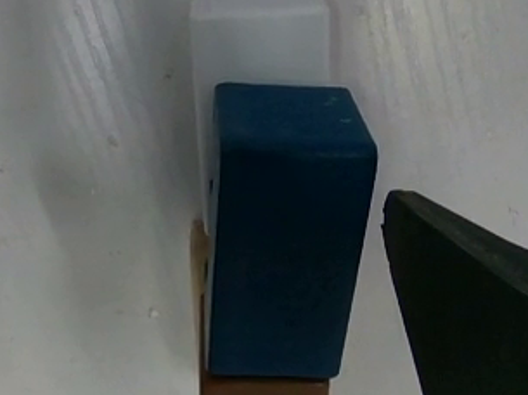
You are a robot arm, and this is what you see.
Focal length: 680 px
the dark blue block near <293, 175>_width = 2.9 cm.
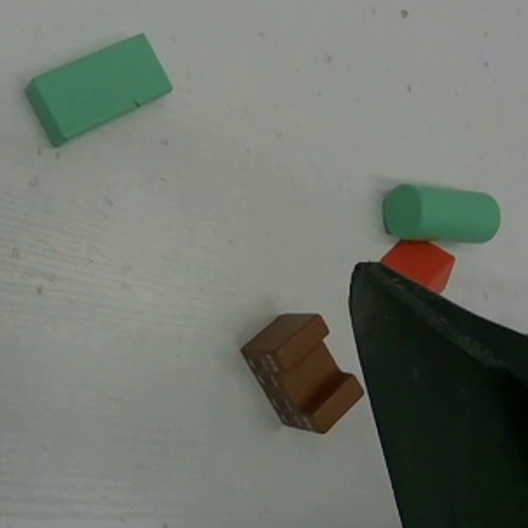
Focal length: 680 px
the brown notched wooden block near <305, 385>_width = 3.4 cm.
